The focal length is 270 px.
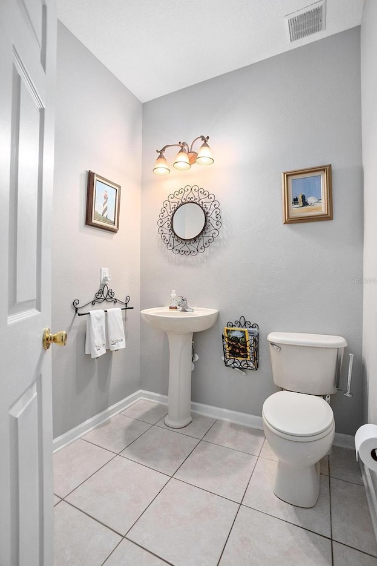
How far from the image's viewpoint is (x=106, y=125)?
2.14 meters

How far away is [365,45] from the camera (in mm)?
1608

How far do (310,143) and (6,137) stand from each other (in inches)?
75.0

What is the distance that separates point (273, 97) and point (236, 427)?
245cm

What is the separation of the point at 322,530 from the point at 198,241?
183cm

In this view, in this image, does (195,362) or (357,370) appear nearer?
(357,370)

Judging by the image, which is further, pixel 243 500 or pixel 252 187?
pixel 252 187

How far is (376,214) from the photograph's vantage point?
1.38 m

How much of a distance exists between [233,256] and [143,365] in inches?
50.8

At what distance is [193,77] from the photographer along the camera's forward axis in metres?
2.21

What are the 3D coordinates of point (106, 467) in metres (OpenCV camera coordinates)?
(-0.48, 1.07, 1.61)

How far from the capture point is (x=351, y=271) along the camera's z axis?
1.76 meters

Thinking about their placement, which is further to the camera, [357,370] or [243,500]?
[357,370]

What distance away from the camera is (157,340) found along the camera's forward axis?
2.46m

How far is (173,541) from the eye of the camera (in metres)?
1.16

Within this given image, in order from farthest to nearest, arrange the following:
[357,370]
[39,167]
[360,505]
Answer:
[357,370]
[360,505]
[39,167]

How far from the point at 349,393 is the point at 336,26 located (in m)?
2.31

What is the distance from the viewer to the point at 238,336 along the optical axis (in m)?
2.05

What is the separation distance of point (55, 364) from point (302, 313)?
5.46ft

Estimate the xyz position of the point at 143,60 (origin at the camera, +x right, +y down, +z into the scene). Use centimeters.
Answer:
(-34, -168, 206)

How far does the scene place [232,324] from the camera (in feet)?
6.91

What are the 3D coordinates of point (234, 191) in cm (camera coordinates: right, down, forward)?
(36, -71, 211)

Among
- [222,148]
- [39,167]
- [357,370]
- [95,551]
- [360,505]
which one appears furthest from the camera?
[222,148]
